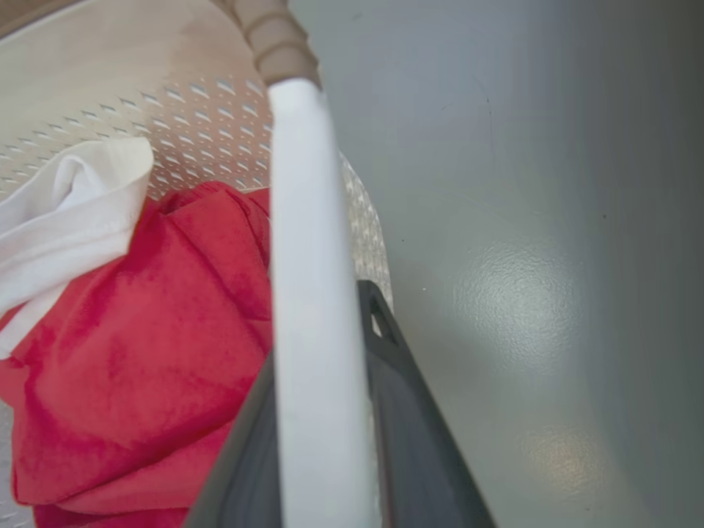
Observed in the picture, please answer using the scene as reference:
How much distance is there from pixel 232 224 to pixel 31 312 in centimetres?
10.0

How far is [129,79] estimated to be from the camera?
0.133m

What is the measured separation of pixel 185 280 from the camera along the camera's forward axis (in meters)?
0.138

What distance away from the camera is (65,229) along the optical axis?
5.21 inches

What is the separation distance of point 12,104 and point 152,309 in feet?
0.336

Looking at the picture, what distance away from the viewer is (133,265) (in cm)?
14.3

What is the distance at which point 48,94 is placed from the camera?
133mm

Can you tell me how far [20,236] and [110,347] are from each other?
0.180 feet

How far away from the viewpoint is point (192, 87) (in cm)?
13.6

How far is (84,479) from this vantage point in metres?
0.140

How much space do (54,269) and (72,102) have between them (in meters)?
0.071

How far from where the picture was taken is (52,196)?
13.6cm

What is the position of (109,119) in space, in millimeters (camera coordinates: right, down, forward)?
(-107, -64, 149)

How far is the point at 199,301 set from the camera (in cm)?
13.6

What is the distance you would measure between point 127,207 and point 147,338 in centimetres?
5.2

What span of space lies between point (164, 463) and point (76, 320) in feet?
0.225

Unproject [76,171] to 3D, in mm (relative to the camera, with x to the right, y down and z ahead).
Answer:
(-112, -38, 137)

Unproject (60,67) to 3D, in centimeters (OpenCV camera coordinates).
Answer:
(-11.0, -7.5, 12.5)
